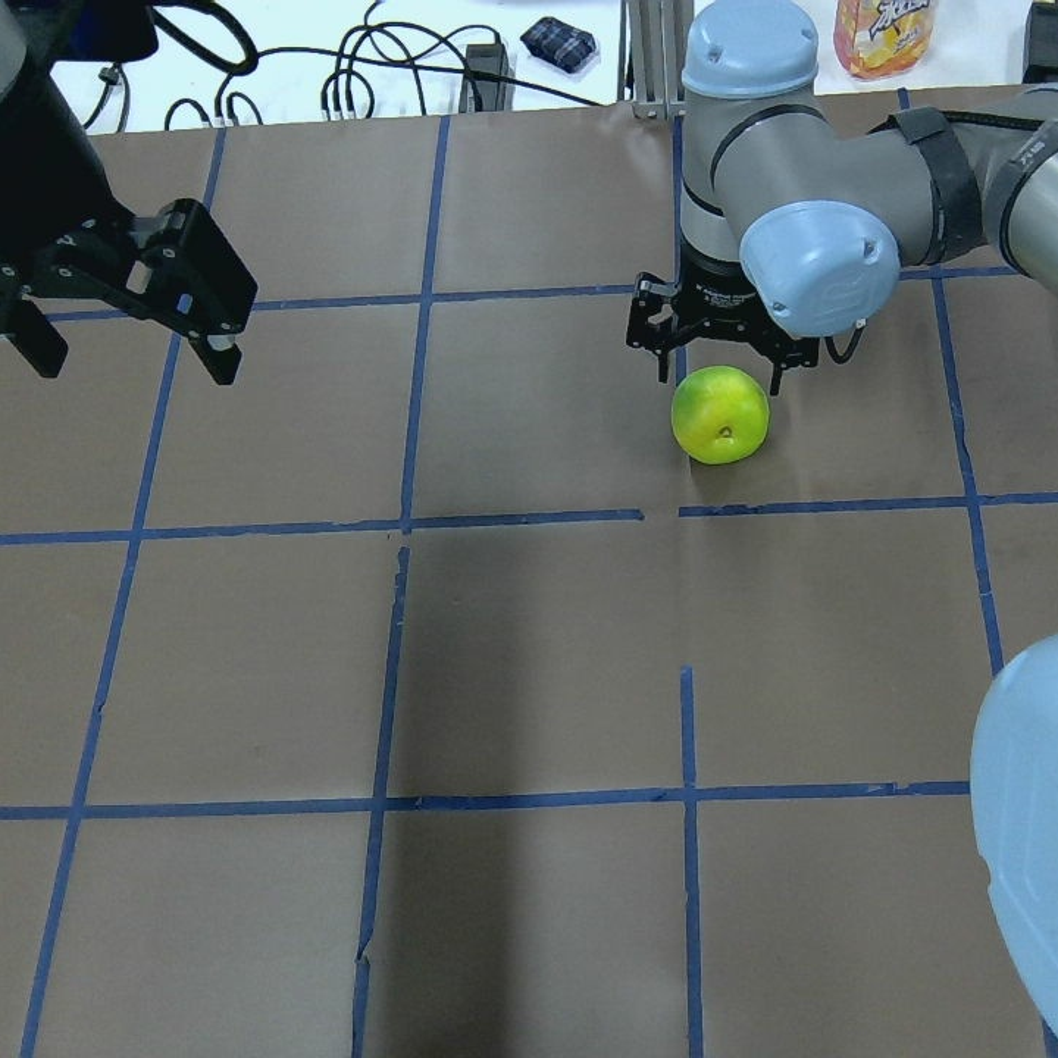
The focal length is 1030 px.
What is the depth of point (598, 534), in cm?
88.0
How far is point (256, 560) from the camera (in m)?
0.887
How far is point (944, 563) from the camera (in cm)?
85.5
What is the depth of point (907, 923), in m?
0.740
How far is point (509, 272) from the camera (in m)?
0.998
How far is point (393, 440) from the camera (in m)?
0.932
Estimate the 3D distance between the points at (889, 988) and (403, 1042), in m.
0.344
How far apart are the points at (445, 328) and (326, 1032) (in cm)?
60.5
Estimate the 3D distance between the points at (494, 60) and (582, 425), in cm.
55.9
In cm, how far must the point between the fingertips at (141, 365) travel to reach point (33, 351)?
4.8
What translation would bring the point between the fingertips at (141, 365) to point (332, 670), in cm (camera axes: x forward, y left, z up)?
31.7, 0.4, -20.0
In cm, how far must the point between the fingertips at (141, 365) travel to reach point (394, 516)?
38.6
